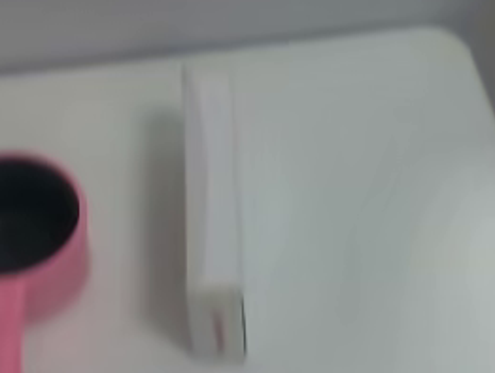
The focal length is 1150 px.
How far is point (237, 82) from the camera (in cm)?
74.5
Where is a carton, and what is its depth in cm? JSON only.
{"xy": [210, 216], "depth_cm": 58.5}
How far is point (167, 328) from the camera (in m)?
0.63
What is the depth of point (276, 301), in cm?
64.8
